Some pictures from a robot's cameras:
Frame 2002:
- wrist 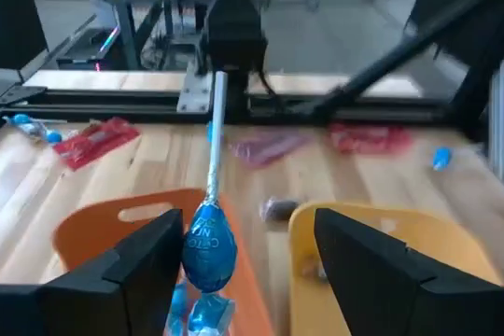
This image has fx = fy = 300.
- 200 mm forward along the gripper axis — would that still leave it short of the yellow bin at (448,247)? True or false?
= false
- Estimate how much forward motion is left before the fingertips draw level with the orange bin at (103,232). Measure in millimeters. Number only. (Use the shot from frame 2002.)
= 136
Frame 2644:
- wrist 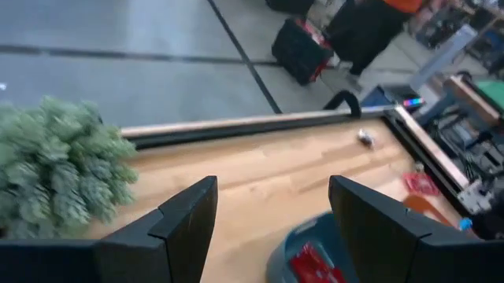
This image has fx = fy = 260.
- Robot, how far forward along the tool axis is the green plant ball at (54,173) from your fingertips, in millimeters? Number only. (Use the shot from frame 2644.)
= 100
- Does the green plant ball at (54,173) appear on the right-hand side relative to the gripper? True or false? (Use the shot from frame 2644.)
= false
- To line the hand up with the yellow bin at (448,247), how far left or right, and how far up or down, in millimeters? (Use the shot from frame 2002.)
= right 173 / down 89
